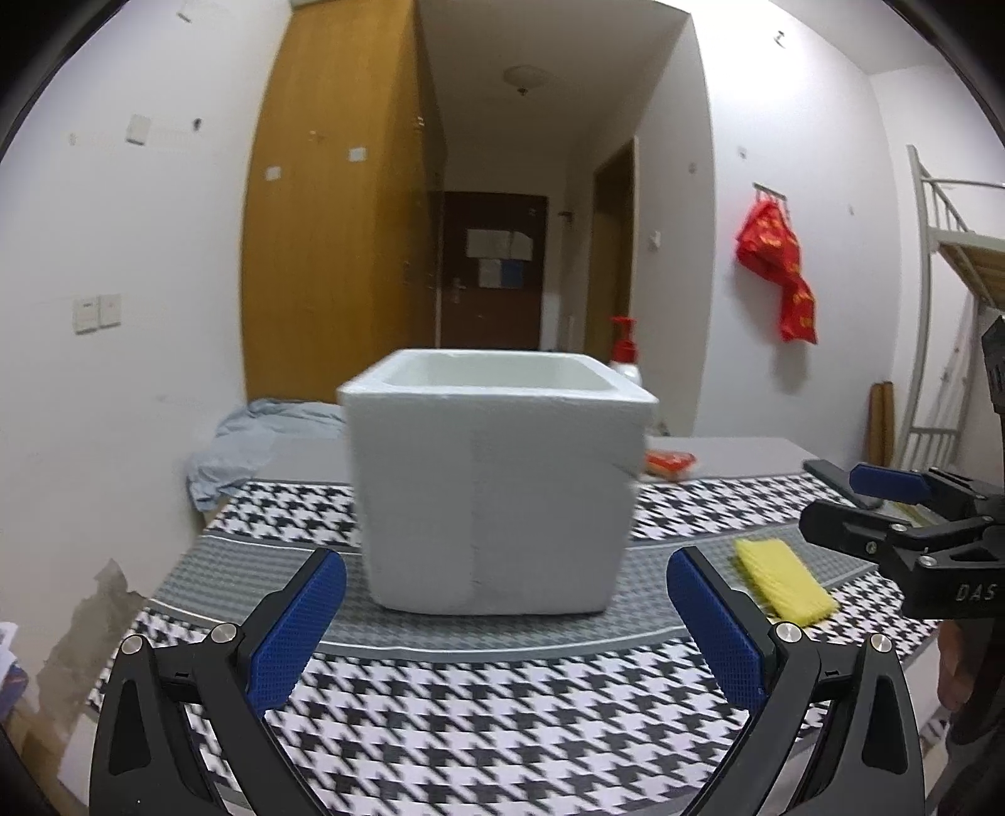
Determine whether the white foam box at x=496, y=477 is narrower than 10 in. Yes
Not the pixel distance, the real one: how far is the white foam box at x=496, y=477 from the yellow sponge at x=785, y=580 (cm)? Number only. 27.6
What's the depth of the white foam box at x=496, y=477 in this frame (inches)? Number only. 8.5
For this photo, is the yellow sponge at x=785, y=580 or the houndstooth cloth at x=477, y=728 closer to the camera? houndstooth cloth
